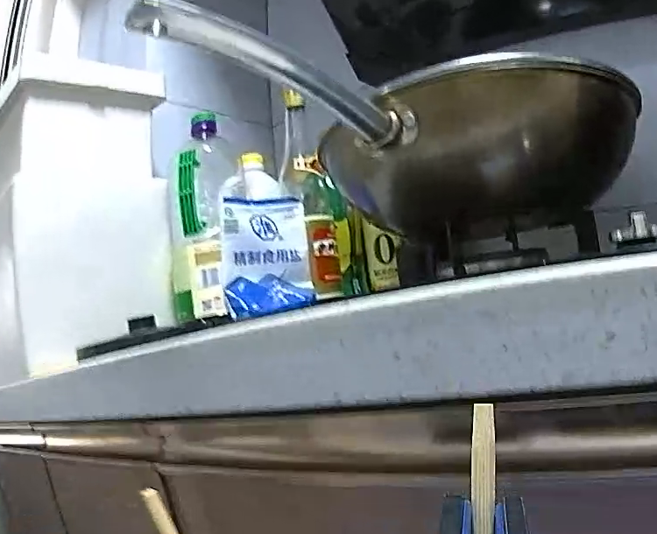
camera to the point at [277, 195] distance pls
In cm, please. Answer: Roughly 68.4 cm.
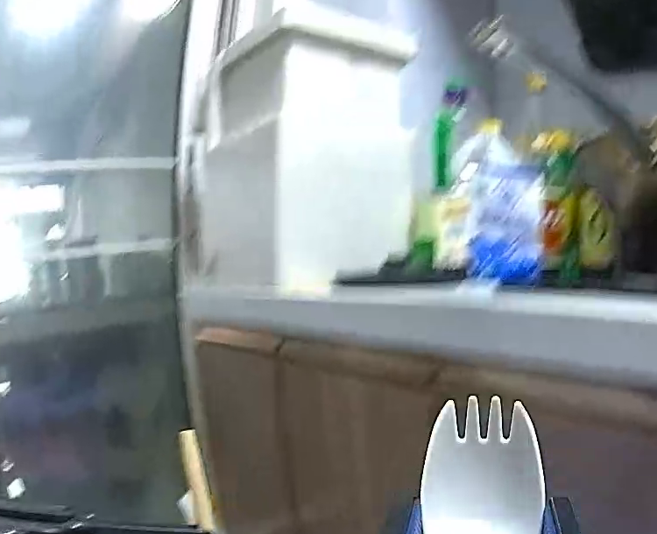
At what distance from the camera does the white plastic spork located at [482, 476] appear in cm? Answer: Roughly 10.9 cm.
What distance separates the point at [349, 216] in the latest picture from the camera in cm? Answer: Roughly 69.5 cm.
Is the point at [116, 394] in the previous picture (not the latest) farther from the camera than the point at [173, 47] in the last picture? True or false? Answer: False.
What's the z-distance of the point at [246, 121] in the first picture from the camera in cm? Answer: Roughly 99.3 cm.
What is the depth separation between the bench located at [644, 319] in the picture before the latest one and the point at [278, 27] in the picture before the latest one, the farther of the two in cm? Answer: Roughly 89.9 cm.
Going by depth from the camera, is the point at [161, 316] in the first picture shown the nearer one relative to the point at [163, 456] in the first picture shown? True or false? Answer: False.
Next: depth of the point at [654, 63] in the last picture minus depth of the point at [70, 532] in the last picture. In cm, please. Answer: Roughly 62.1 cm.
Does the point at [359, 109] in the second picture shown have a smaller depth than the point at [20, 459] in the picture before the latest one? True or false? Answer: False.
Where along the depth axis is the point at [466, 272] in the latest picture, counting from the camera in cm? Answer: Roughly 65.8 cm.
